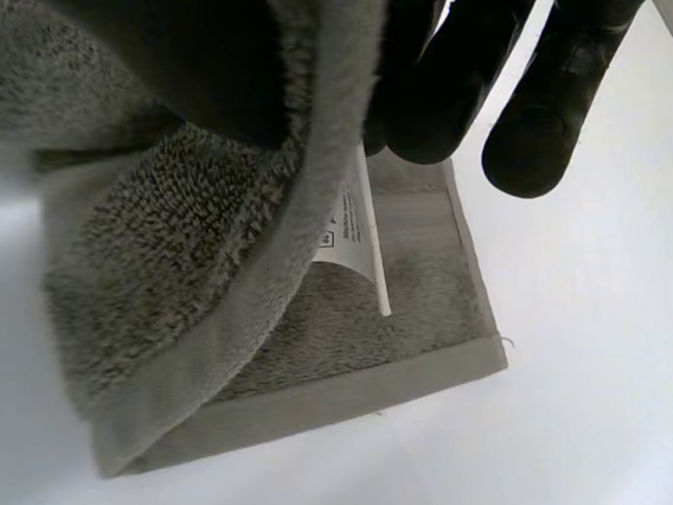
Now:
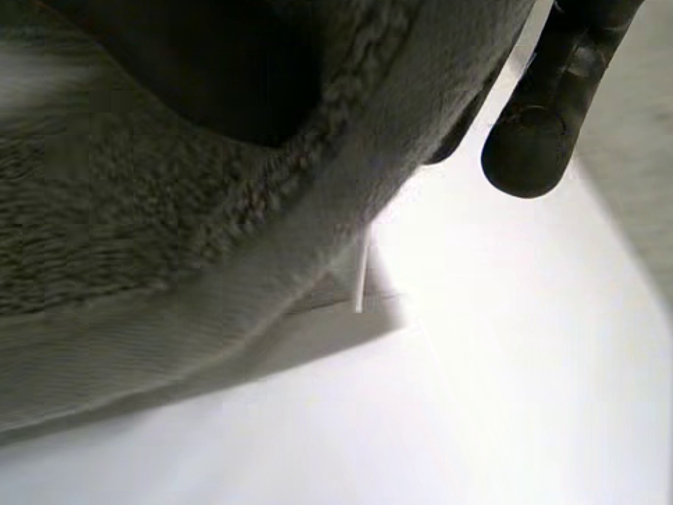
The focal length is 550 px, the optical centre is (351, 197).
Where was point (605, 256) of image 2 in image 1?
out of view
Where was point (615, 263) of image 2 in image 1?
out of view
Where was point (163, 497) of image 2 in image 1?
[273, 478]
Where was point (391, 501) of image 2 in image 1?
out of view
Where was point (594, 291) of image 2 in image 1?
out of view
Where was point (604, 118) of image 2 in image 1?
out of view
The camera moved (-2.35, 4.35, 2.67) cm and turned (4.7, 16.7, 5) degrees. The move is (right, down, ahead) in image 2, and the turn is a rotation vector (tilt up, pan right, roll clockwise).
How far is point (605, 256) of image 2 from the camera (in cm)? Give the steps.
In image 1: out of view, so can't triangulate
Depth by eye ≈ 58.3 cm
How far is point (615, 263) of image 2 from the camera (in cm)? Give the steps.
In image 1: out of view, so can't triangulate
Depth by eye ≈ 59.6 cm
